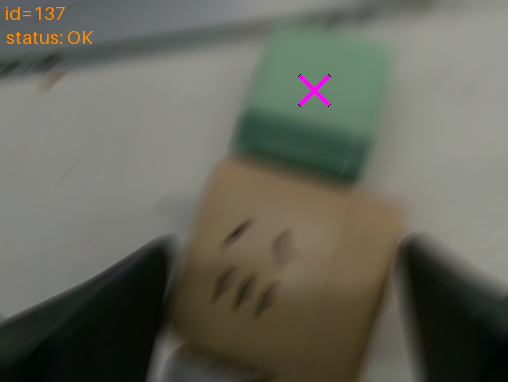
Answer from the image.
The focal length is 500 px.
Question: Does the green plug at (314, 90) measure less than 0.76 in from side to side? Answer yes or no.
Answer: no

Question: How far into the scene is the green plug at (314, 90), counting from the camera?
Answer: That's 5.7 in.

